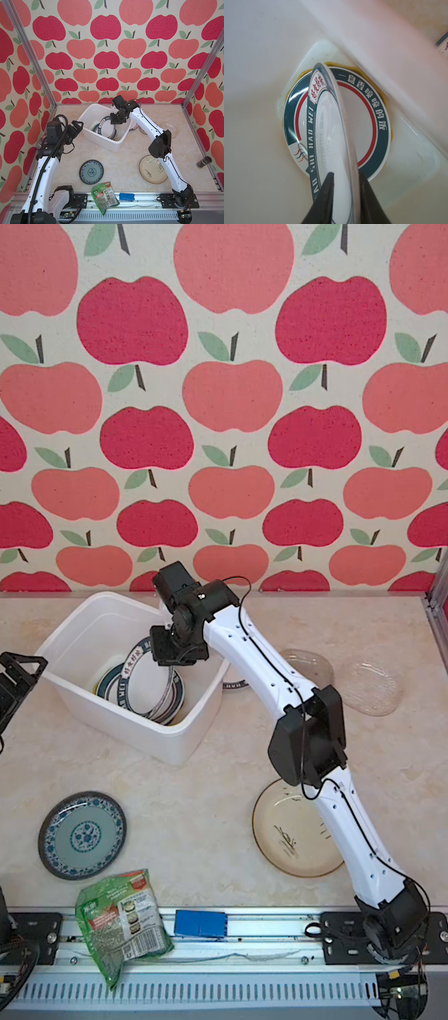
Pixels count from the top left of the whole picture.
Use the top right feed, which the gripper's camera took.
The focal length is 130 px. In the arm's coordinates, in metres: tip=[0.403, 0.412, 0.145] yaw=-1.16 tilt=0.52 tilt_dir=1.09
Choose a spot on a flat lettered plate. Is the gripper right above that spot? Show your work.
Flat lettered plate: at (377, 108)
Spot straight below the gripper: (348, 173)
Error right in the picture ≈ 0.015 m
Error up in the picture ≈ 0.046 m
Picture right, in the arm's axes = (cos(yaw), sin(yaw)) = (cos(-1.16), sin(-1.16)) = (0.399, -0.917)
Picture up, in the arm's axes = (-sin(yaw), cos(yaw)) = (0.917, 0.399)
Move = error right × picture right + error up × picture up = 0.015 × (0.399, -0.917) + 0.046 × (0.917, 0.399) = (0.048, 0.005) m
Target = tip + move = (0.403, 0.412) + (0.048, 0.005) = (0.451, 0.417) m
Length of the move = √(0.048² + 0.005²) = 0.048 m
Lined up (within 0.02 m)? 0.048 ≥ 0.02, so no
